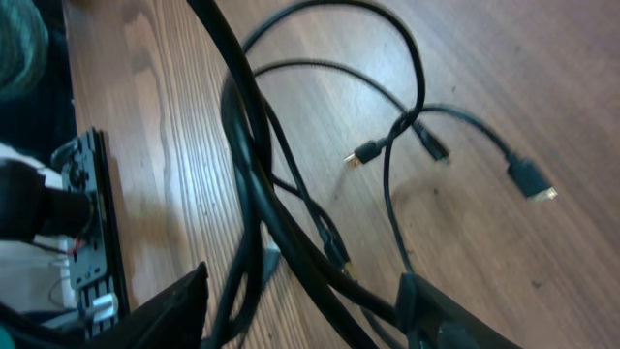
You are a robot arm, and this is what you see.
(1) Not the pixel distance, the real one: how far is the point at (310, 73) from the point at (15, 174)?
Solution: ~14.2 inches
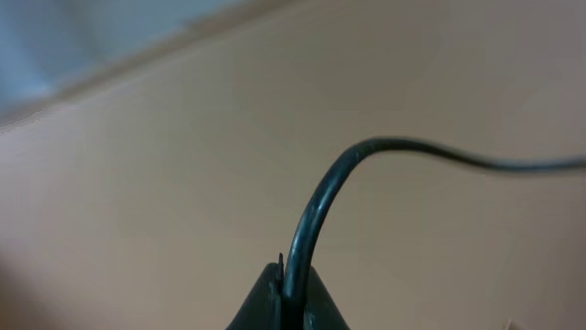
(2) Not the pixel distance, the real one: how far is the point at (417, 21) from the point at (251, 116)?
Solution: ~8.9 inches
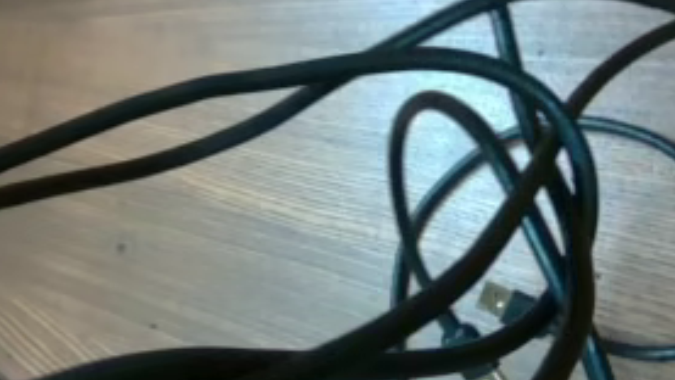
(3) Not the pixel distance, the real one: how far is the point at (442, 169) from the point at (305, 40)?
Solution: ~4.9 inches
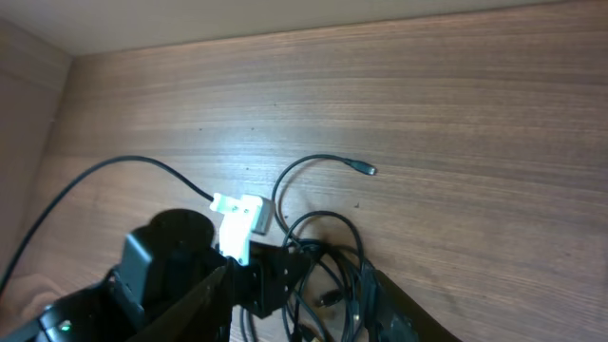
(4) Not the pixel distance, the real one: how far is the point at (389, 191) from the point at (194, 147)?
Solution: ~14.6 inches
